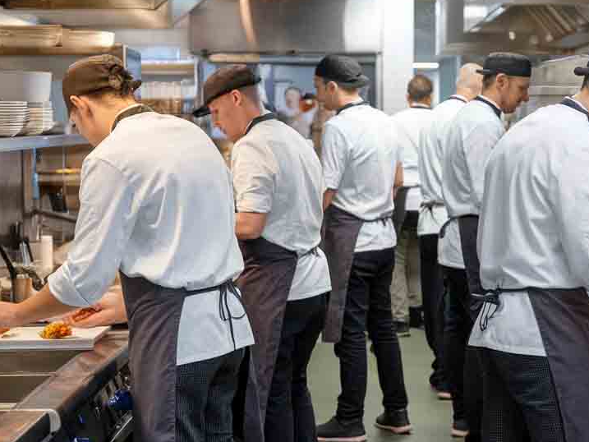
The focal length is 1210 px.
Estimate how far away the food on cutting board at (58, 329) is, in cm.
371.5
